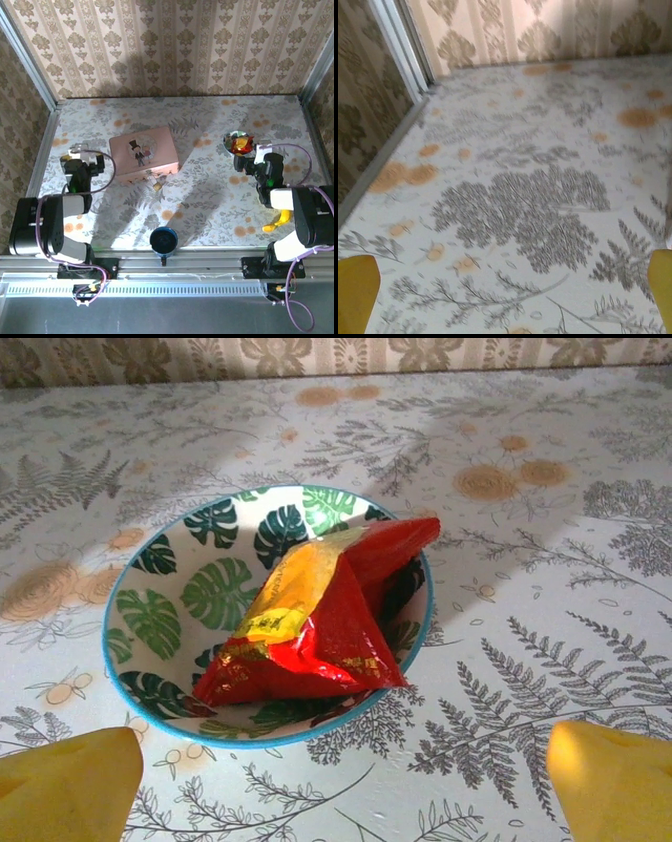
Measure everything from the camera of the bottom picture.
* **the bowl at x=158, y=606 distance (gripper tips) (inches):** 4.4
